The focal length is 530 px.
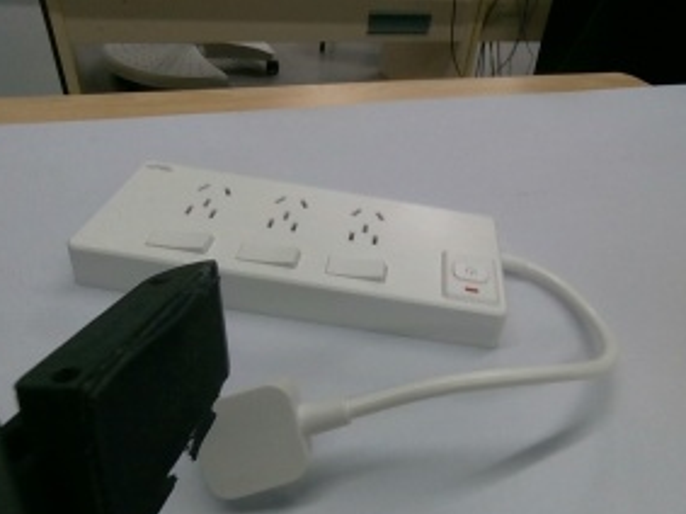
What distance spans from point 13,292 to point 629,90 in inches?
25.36

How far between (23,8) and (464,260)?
1313 mm

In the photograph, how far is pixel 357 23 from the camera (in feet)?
4.95

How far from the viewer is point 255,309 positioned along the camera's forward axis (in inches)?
10.60

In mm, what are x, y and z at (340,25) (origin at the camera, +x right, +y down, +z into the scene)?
(-4, -660, 1498)

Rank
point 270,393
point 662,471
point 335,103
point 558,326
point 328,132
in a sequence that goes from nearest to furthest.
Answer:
point 270,393
point 662,471
point 558,326
point 328,132
point 335,103

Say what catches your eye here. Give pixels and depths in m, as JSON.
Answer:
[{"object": "plug", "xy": [253, 440], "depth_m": 0.186}, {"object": "power strip", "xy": [292, 255], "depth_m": 0.268}]

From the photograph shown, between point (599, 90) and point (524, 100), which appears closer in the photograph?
point (524, 100)

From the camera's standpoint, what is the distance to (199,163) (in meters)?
0.38

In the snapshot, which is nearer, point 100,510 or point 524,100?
point 100,510

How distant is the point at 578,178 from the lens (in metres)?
0.42

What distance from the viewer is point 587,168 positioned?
1.416 ft

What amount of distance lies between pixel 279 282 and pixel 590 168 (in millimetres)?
312

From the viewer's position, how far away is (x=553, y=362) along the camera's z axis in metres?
0.26

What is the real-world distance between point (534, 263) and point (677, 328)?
0.09 meters

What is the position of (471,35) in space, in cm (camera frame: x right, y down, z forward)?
(40.9, -70.6, 162.4)

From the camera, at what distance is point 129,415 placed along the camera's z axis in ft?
0.23

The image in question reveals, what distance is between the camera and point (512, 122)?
19.36 inches
